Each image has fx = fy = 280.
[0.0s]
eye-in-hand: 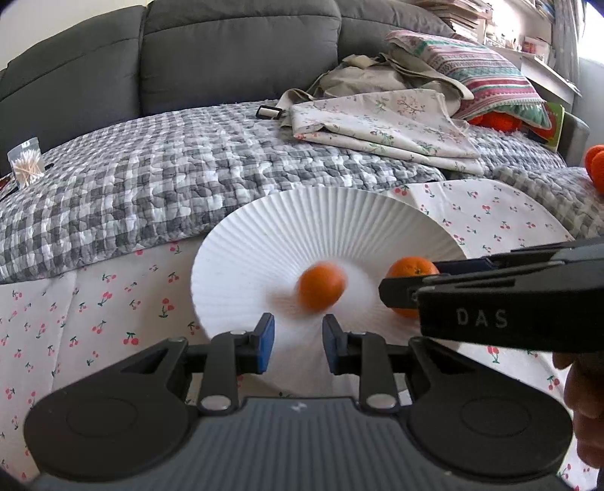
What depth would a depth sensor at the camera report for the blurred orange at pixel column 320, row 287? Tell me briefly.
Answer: It's roughly 18.3 centimeters from the lens.
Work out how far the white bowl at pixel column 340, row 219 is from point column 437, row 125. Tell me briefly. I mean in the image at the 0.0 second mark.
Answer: roughly 32.3 centimeters
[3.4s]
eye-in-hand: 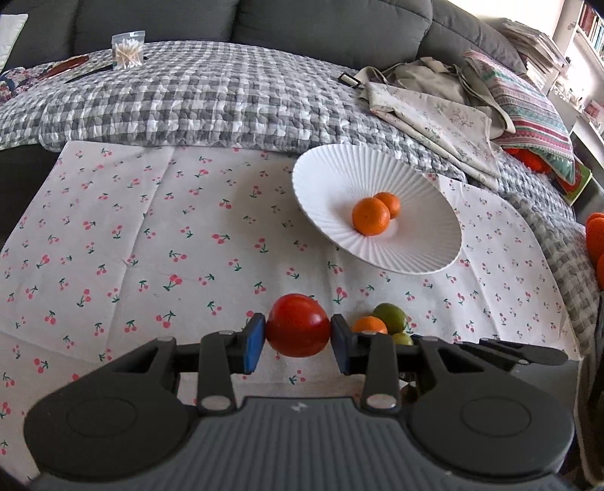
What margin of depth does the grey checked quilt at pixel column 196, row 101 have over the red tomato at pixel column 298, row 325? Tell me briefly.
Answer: Close to 19.9 centimeters.
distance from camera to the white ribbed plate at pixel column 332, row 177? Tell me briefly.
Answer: 33.5 centimeters from the camera.
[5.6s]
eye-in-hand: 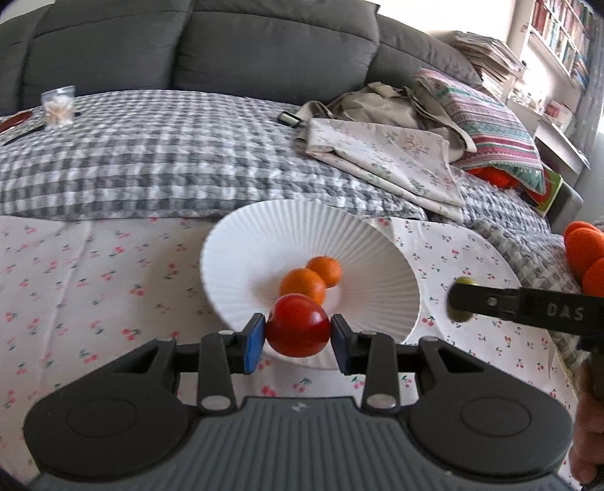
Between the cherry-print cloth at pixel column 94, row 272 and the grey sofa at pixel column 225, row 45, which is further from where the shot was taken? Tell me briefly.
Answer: The grey sofa, I'd say.
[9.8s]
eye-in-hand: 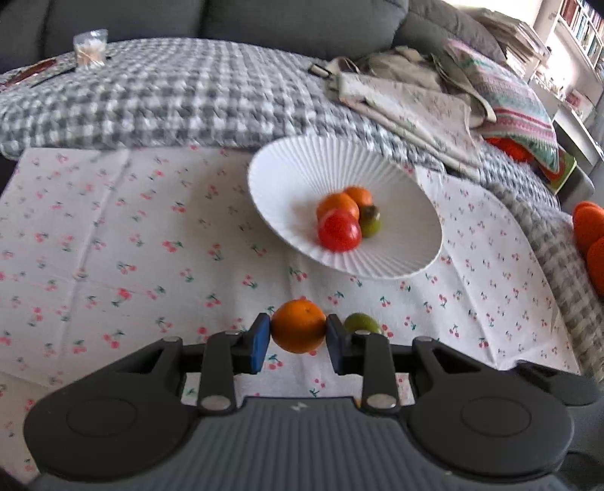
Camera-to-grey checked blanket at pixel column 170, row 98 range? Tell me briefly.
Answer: About 30.0 centimeters from the camera.
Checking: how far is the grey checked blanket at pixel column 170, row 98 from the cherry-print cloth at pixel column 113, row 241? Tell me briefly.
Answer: They're about 20.8 centimeters apart.
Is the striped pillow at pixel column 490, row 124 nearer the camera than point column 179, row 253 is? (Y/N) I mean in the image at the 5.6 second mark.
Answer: N
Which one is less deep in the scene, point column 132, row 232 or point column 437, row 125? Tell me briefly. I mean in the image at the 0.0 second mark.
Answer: Looks like point column 132, row 232.
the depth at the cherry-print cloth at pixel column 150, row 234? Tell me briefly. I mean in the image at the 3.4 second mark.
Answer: It's roughly 25.2 centimeters from the lens.
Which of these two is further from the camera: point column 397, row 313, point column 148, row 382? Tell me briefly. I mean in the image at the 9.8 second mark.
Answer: Point column 397, row 313 is more distant.
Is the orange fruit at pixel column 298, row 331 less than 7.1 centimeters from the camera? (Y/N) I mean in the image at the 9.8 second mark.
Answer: N
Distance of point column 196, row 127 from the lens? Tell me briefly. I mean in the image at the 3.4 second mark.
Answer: Point column 196, row 127 sits about 33.5 centimeters away.
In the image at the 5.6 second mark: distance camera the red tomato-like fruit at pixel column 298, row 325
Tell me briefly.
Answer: 13.5 centimeters from the camera.
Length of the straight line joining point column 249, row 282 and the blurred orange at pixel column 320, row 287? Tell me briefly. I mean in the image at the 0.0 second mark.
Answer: I'd say 5.9 centimeters.
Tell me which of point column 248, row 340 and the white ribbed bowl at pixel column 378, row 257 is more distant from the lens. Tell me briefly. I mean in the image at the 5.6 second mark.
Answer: It's the white ribbed bowl at pixel column 378, row 257.
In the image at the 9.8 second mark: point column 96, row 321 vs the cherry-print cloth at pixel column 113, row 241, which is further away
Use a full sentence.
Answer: I'd go with the cherry-print cloth at pixel column 113, row 241.
